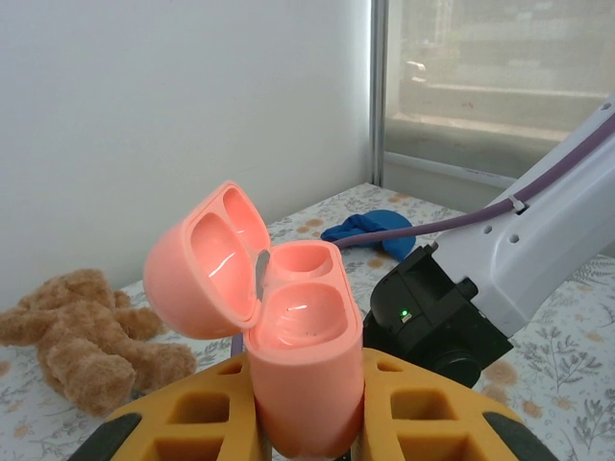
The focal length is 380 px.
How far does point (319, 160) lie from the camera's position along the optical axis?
3.193 ft

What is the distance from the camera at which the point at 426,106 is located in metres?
0.954

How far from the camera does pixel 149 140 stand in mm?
680

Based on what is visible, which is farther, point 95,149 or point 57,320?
point 95,149

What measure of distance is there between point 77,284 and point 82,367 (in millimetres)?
181

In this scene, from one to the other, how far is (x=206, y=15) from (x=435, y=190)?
698mm

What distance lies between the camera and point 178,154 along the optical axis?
0.723 meters

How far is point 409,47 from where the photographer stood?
0.916m

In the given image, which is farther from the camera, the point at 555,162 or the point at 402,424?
the point at 555,162

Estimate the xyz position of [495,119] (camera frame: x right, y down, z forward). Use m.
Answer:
(0.432, -0.251, 0.846)

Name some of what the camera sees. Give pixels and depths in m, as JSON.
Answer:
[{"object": "pink charging case", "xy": [298, 365], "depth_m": 0.059}]

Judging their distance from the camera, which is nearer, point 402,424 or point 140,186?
point 402,424

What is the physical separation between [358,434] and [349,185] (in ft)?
3.351

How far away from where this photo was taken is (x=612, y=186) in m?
0.206

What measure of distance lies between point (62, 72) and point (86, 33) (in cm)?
7.0

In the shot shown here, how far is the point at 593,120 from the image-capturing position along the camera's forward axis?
0.747 feet

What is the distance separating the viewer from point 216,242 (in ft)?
0.244

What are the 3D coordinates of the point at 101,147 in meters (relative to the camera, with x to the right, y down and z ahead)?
(-0.339, -0.140, 0.631)
